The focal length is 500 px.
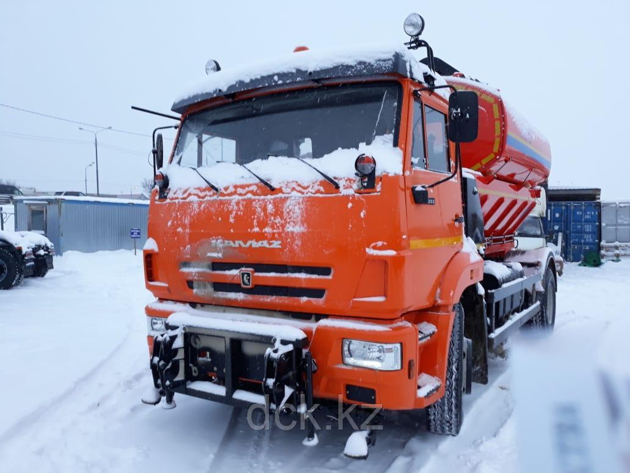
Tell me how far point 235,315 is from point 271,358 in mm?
611

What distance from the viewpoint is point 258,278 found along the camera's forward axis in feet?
11.4

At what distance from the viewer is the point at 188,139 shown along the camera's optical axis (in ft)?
13.9

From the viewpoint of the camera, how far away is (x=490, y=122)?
502 centimetres

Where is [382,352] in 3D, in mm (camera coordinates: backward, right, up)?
(-3086, 415, -711)

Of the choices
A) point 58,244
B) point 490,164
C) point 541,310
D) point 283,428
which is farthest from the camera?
point 58,244

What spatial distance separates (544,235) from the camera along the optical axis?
314 inches

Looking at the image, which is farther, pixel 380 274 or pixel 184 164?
pixel 184 164

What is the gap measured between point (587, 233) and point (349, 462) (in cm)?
1839

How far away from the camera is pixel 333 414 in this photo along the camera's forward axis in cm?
378

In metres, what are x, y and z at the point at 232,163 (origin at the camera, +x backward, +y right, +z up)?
(-3.84, -0.63, 0.56)

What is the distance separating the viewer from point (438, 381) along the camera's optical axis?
349 cm

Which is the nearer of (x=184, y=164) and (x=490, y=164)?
(x=184, y=164)

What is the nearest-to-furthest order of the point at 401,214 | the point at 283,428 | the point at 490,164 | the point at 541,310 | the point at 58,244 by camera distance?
the point at 401,214 < the point at 283,428 < the point at 490,164 < the point at 541,310 < the point at 58,244

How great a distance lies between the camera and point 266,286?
3471 mm

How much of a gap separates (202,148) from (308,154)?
1.09 metres

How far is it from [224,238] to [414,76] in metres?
1.73

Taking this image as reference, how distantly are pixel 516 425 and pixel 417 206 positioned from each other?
2.50 m

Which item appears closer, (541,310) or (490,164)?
(490,164)

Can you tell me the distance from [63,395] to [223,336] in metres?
2.03

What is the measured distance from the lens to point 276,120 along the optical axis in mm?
3752

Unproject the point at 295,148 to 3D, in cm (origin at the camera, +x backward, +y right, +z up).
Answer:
(-362, -14, 63)

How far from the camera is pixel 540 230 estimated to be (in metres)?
7.68
